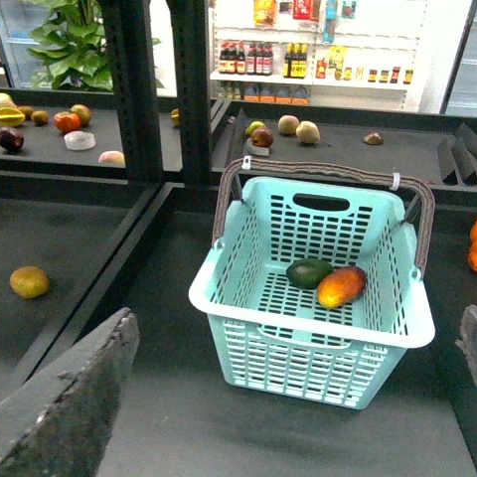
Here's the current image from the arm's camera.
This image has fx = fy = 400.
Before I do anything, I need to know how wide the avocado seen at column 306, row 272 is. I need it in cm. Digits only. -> 5.8
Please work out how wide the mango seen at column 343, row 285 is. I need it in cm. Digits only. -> 6.1
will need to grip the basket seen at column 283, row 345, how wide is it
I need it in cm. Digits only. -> 29.1
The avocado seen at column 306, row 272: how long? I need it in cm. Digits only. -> 8.2
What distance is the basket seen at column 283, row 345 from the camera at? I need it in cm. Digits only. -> 49.5
